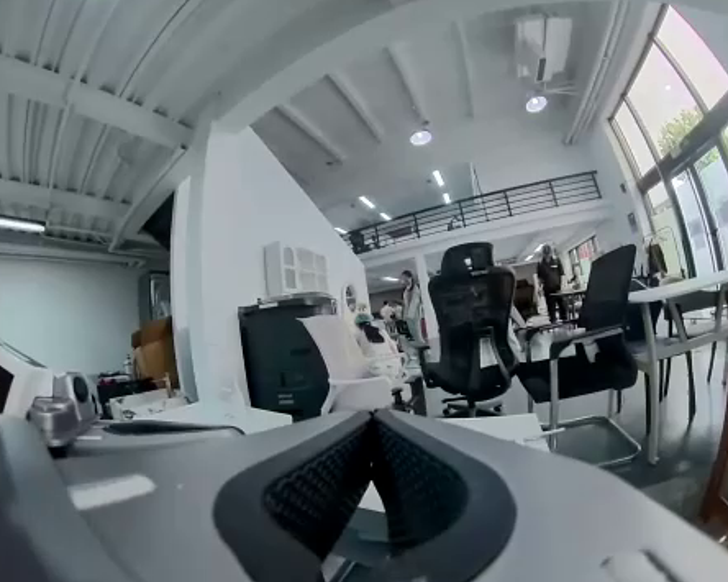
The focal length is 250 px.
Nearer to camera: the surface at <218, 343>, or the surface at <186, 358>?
The surface at <218, 343>.
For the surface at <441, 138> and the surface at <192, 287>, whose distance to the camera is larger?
The surface at <441, 138>.
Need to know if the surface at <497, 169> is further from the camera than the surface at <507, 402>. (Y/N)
Y.
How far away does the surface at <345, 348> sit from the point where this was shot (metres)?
1.41 meters.
